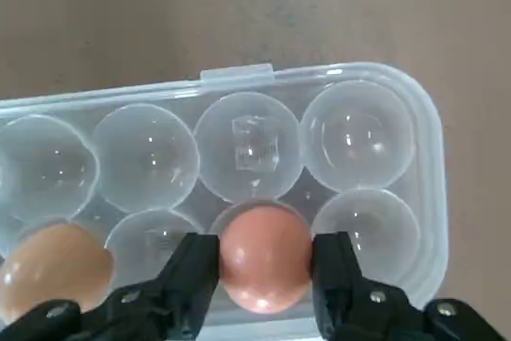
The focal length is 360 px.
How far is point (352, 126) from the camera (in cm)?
17.1
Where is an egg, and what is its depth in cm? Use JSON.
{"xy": [265, 244], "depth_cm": 12.8}
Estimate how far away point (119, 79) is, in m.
0.19
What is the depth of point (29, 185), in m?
0.17
